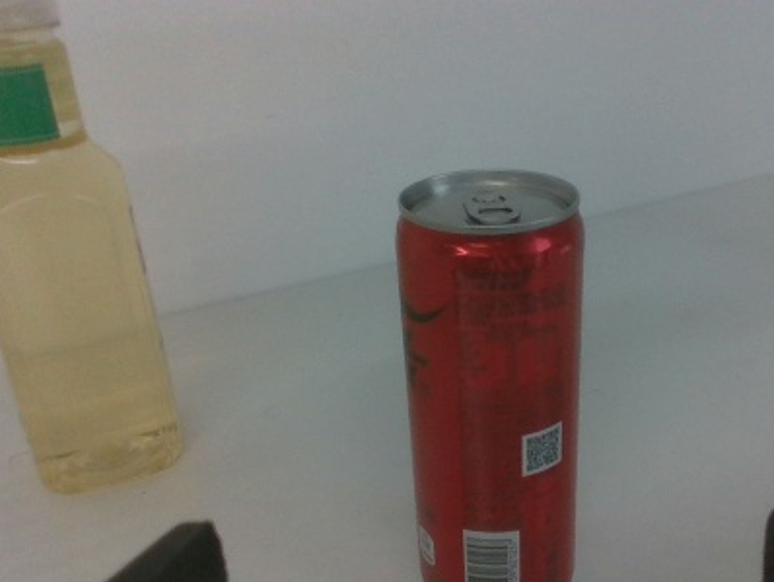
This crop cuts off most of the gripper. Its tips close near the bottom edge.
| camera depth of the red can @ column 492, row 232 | 237 mm |
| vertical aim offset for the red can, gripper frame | Up: 17 mm |
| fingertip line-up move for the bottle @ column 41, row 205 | Left: 165 mm, up: 4 mm |
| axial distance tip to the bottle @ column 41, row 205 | 230 mm |
